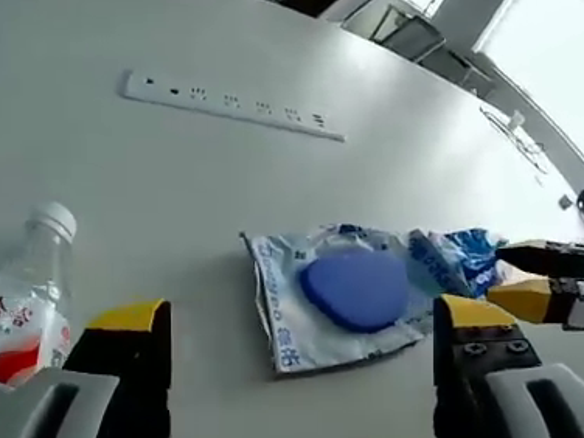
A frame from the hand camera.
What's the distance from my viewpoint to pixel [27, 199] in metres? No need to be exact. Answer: 0.18 m
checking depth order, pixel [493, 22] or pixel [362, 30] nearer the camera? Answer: Pixel [493, 22]
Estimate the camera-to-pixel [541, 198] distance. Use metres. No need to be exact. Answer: 0.78 m
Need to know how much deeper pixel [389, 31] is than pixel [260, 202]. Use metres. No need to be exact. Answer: 2.42 m
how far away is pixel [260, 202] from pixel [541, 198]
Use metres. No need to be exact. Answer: 0.91 m
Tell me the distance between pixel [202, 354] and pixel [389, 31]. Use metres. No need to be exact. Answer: 3.32 m
